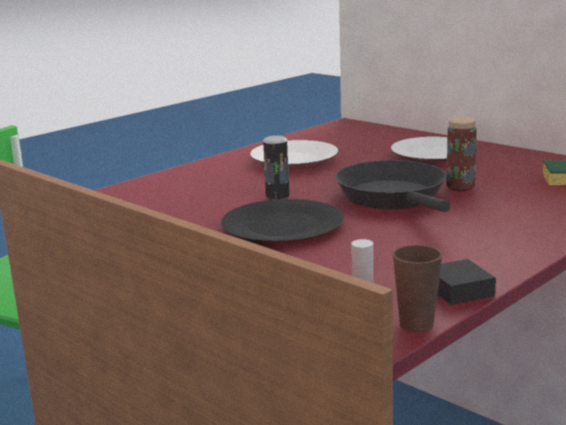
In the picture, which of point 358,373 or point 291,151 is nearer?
point 358,373

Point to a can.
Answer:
(276, 167)

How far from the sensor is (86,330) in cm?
169.2

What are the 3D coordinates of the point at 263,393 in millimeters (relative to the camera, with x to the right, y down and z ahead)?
(-31, 285, 1328)

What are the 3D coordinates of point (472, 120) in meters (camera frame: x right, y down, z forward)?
(0.407, -0.196, 1.809)

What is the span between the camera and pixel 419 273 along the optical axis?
3.928ft

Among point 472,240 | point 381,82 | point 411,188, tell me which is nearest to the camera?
point 472,240

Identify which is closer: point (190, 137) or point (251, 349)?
point (251, 349)

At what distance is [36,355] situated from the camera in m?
1.892

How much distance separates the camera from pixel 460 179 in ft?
6.021

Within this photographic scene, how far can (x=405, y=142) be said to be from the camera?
2.196 meters

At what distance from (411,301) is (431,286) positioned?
0.117ft

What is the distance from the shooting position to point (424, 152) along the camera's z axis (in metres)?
2.141

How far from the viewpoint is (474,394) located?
2.492m

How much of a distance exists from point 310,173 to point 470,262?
2.288 ft

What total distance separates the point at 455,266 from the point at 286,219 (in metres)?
0.439

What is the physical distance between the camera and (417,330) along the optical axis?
1.237 meters

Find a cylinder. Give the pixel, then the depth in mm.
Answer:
(363, 259), 1377 mm

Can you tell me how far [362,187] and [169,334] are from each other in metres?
0.623
